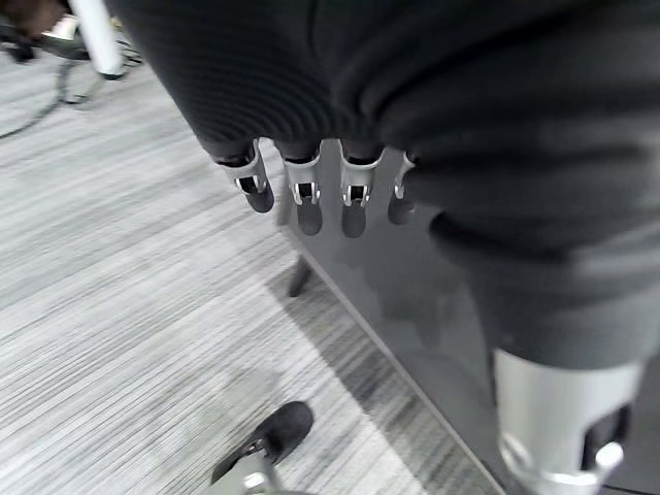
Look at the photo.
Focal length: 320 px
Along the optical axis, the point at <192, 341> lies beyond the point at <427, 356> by 192 millimetres.
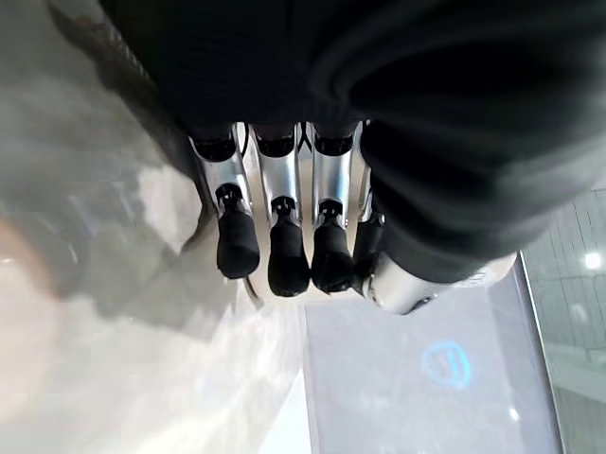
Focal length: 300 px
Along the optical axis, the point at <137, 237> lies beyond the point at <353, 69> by 31 millimetres.
